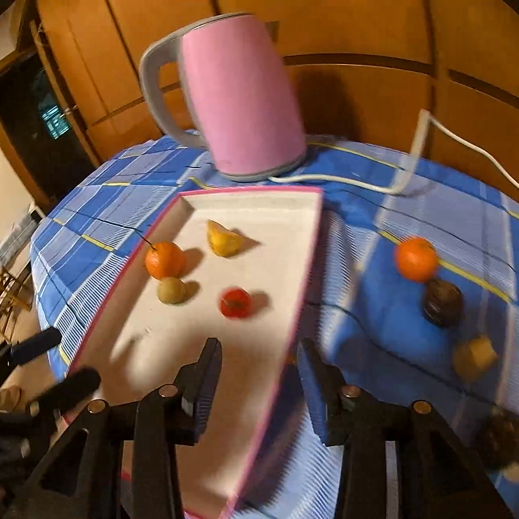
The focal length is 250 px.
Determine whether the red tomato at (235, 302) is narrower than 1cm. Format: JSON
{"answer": false}
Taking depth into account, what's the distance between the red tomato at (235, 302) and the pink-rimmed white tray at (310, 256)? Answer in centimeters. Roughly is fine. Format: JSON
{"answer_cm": 7}
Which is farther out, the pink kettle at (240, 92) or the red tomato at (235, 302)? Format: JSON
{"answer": "pink kettle"}
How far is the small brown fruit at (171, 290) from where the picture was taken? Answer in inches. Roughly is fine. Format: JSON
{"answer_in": 8}
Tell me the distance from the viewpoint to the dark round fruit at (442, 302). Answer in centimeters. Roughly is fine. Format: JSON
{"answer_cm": 15}
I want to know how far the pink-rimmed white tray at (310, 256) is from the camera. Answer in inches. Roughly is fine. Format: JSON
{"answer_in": 7}
